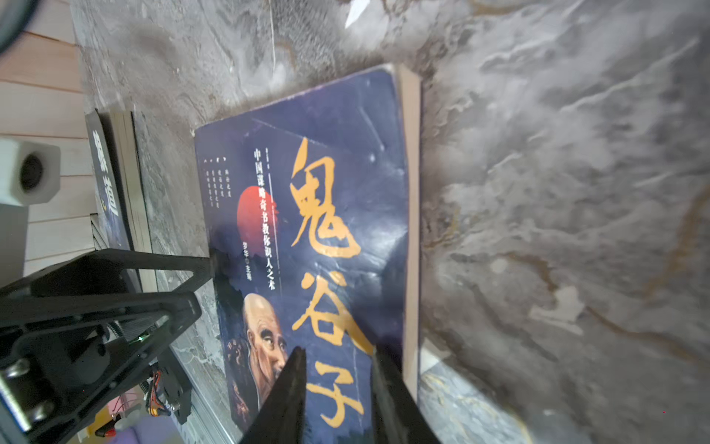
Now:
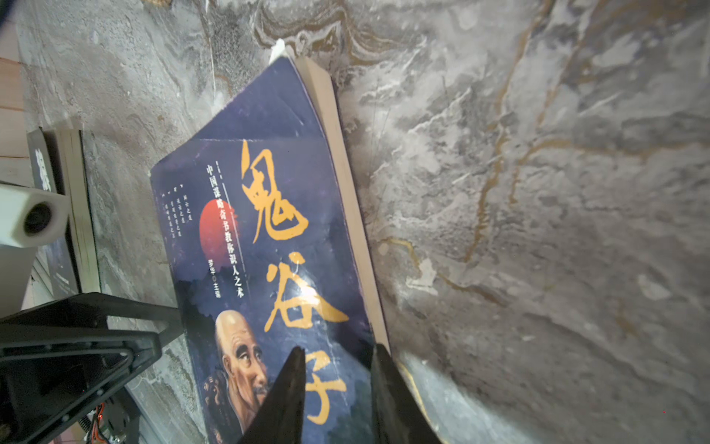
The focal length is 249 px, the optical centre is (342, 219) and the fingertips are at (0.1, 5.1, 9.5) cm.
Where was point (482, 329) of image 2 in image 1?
[658, 392]
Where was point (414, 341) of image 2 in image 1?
[535, 385]
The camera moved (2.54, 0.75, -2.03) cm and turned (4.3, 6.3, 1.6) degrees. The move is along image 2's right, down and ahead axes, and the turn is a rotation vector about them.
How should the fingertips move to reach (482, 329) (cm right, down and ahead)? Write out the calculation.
Match in image 1: (658, 392)
Lens distortion: small
With the camera's turn undone = (658, 392) rotated by (-4.3, -6.3, -1.6) degrees = (613, 389)
Parallax in x = 613 - 482 = 131 px
Pixels from centre = 613 - 342 = 271 px
Depth = (focal length * move right - pixels from centre * move ahead) / parallax = (249 * 2.54 - 271 * (-2.03)) / 131 = (632.46 - (-550.13)) / 131 = 1182.59 / 131 = 9.0 cm
Right of the camera ~ 5.1 cm
Down from the camera ~ 3.7 cm
From the fingertips = (right, down, depth) - fingertips = (5.1, 3.7, 9.0) - (0.1, 5.1, 9.5) = (5.0, -1.4, -0.5) cm
Would the fingertips close on that exact spot? no
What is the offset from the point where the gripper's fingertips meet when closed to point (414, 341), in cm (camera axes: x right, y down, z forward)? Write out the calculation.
Match in image 1: (535, 385)
Lens distortion: small
With the camera's turn undone = (535, 385) rotated by (-4.3, -6.3, -1.6) degrees = (507, 394)
Parallax in x = 507 - 414 = 93 px
Pixels from centre = 507 - 342 = 165 px
Depth = (focal length * move right - pixels from centre * move ahead) / parallax = (249 * 2.54 - 165 * (-2.03)) / 93 = (632.46 - (-334.95)) / 93 = 967.41 / 93 = 10.4 cm
Right of the camera ~ 3.0 cm
Down from the camera ~ 4.8 cm
From the fingertips = (right, down, depth) - fingertips = (3.0, 4.8, 10.4) - (0.1, 5.1, 9.5) = (2.9, -0.3, 0.9) cm
Would the fingertips close on that exact spot? maybe
